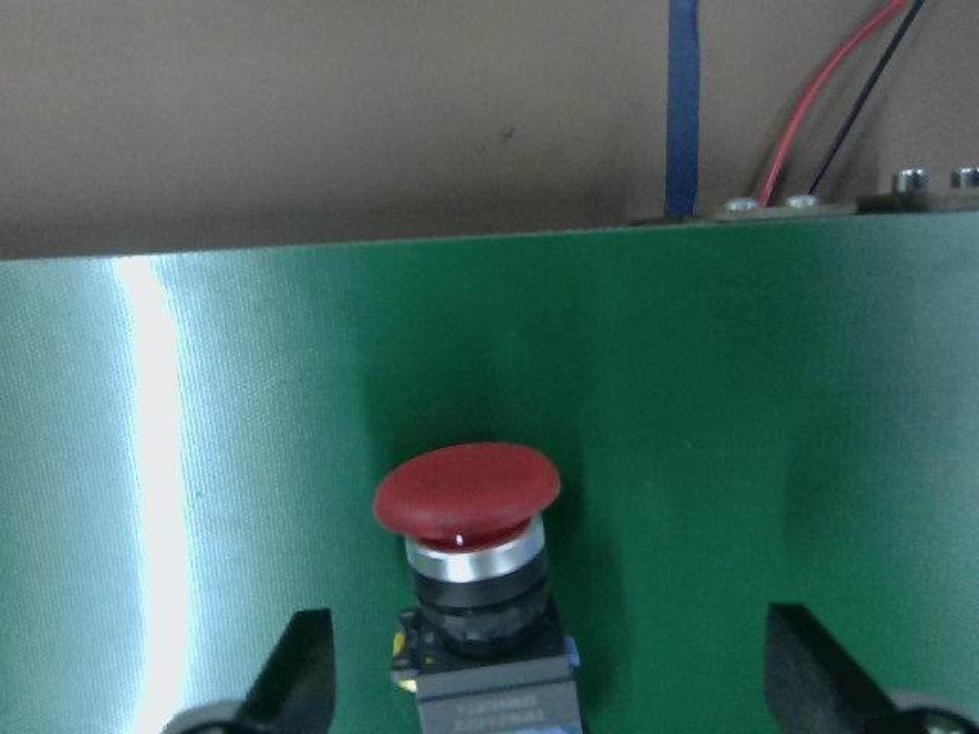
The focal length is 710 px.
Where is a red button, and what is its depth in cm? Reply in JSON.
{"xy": [461, 497], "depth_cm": 14.4}
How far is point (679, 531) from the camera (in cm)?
17.5
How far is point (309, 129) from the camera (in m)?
0.221
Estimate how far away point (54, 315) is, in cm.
16.0
